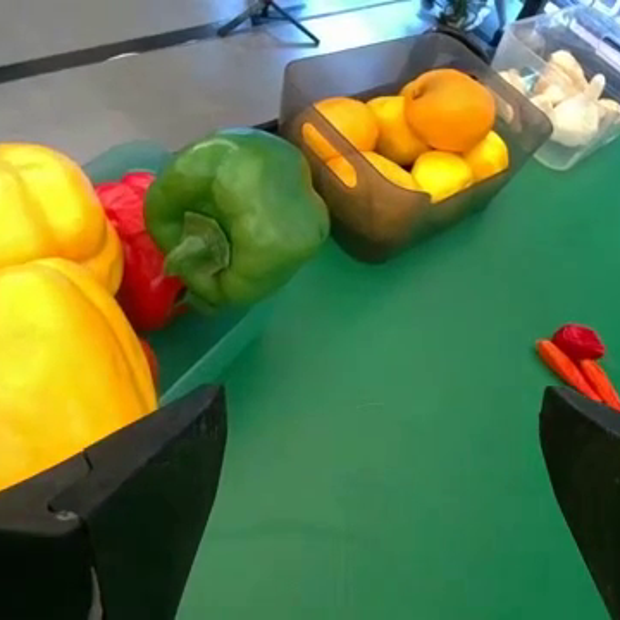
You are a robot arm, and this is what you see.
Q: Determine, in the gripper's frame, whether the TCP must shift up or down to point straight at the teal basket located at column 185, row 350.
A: Down.
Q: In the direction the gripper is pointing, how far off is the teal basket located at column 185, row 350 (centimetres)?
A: Roughly 20.0 centimeters.
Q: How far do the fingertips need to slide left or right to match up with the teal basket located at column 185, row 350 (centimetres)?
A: Left by 9.7 centimeters.
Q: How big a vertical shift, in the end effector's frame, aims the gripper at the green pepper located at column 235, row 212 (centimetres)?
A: Up by 1.7 centimeters.
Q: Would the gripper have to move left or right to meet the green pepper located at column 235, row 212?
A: Left.
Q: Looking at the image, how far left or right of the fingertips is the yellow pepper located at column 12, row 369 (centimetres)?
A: Left by 10.4 centimeters.
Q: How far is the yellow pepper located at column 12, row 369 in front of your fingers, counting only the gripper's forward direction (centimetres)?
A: Roughly 5.0 centimeters.
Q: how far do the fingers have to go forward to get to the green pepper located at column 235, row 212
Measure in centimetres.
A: Roughly 13.3 centimeters.
